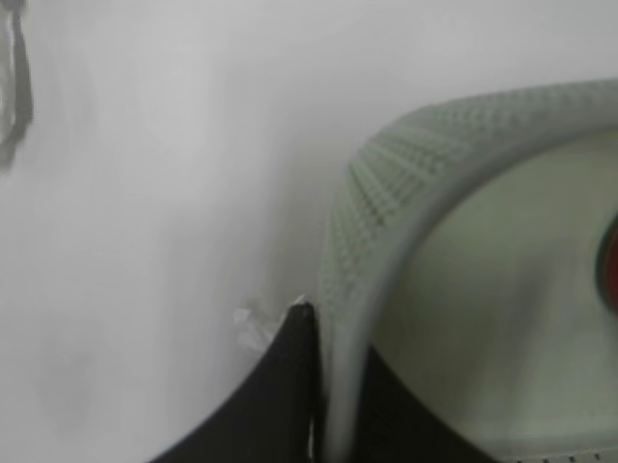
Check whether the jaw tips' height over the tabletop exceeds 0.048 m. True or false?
true
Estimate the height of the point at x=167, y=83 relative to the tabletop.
Its height is 0.000 m.
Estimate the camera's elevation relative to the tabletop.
It's 0.205 m up.
